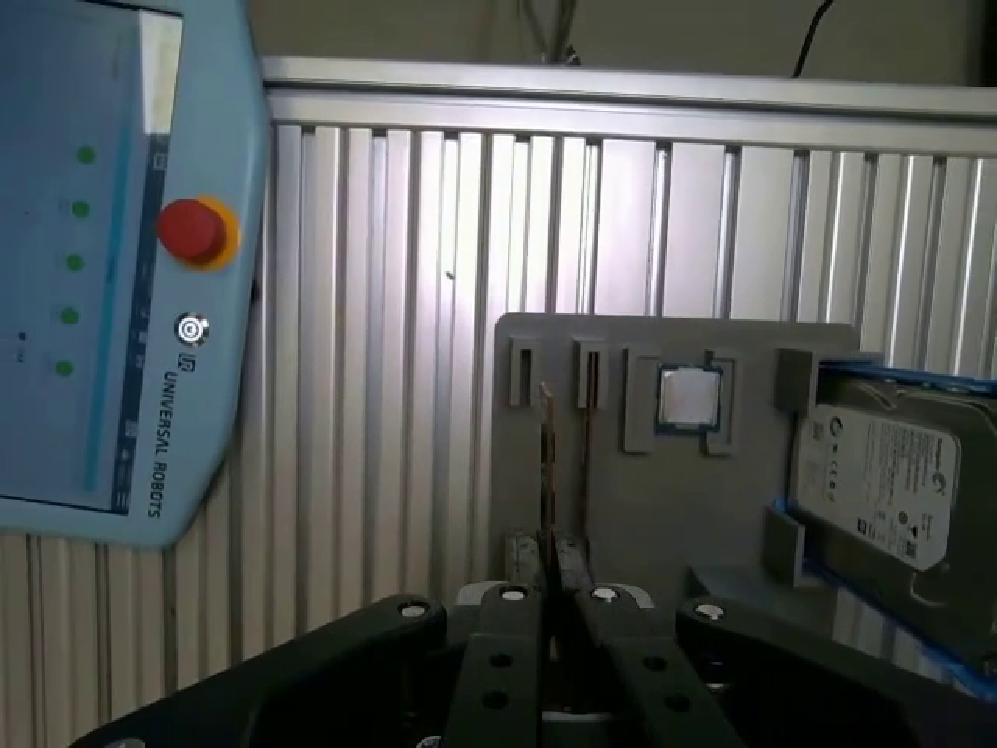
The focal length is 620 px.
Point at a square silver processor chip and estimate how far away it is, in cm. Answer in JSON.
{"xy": [687, 388], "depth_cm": 33.7}
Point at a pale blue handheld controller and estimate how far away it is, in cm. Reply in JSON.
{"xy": [133, 116], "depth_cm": 30.7}
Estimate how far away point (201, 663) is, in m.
0.36
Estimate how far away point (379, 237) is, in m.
0.35
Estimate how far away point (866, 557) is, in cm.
28.2
